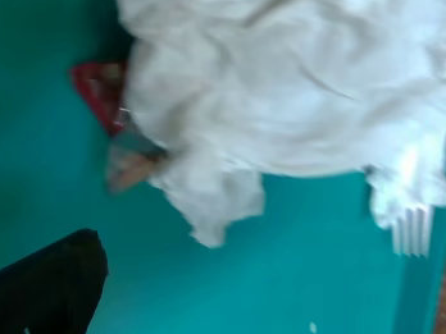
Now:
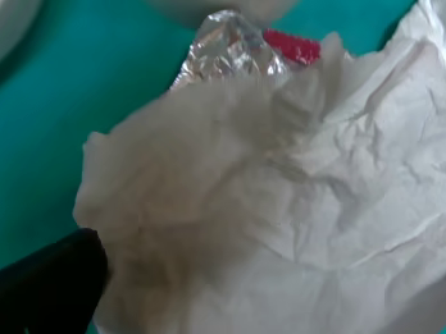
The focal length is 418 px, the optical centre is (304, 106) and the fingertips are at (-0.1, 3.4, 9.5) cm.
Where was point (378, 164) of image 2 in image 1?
[392, 19]
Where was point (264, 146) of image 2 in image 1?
out of view
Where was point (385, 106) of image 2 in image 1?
out of view
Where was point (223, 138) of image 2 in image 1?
out of view
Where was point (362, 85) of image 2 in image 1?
out of view
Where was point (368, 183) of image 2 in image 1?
[380, 30]
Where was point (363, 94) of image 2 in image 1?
out of view
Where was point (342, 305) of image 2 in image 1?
[331, 118]
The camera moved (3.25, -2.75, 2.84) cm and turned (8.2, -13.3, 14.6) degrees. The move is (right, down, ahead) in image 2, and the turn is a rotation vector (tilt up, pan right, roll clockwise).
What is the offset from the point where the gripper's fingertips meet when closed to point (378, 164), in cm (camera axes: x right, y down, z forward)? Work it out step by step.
Same point in image 1: (392, 19)
Lens distortion: small
With the camera's turn undone = (392, 19) rotated by (-8.2, 13.3, -14.6) degrees = (477, 43)
Disparity in y = 43 - 164 = -121 px
Pixels from centre = 43 - 106 = -63 px
Depth = (focal length · move down - pixels from centre · move ahead) / disparity = (418 · (-2.75) - (-63) · 2.84) / (-121) = (-1149.5 - (-178.92)) / (-121) = -970.58 / (-121) = 8.0 cm
Right of the camera = (x - centre x) · depth / focal length = (378 - 304) · 8.0 / 418 = 1.4 cm
Down from the camera = (y - centre y) · depth / focal length = (164 - 106) · 8.0 / 418 = 1.1 cm
From the fingertips = (right, down, depth) - fingertips = (1.4, 1.1, 8.0) - (-0.1, 3.4, 9.5) = (1.5, -2.3, -1.5) cm
Between the fingers? no
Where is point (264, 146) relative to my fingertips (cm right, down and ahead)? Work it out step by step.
Same point in image 1: out of view, so can't triangulate
Estimated depth ≈ 9.3 cm
Right of the camera = (x - centre x) · depth / focal length = (264 - 304) · 9.3 / 418 = -0.9 cm
Down from the camera = (y - centre y) · depth / focal length = (146 - 106) · 9.3 / 418 = 0.9 cm
From the fingertips = (right, down, depth) - fingertips = (-0.9, 0.9, 9.3) - (-0.1, 3.4, 9.5) = (-0.8, -2.5, -0.2) cm
Between the fingers? no
